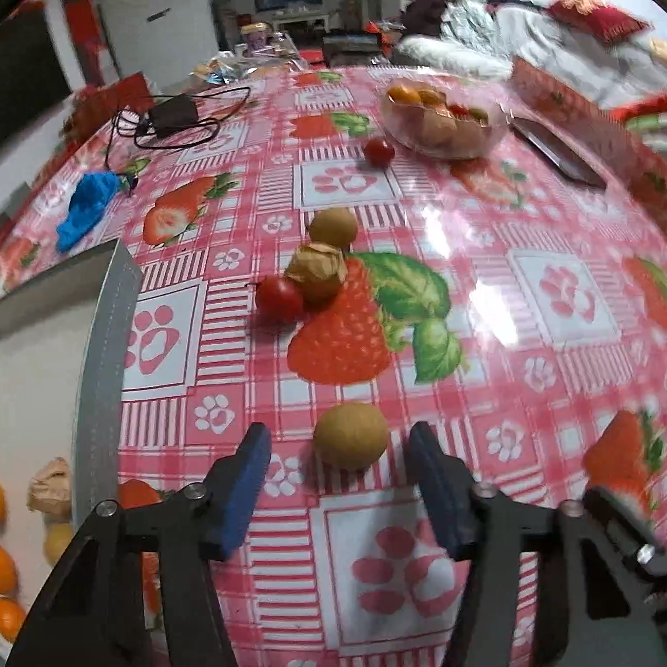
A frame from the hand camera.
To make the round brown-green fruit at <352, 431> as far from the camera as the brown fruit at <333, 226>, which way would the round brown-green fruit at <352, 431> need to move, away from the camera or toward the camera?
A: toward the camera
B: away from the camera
B
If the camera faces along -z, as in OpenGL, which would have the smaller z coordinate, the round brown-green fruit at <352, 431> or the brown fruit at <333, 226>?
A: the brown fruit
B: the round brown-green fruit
A
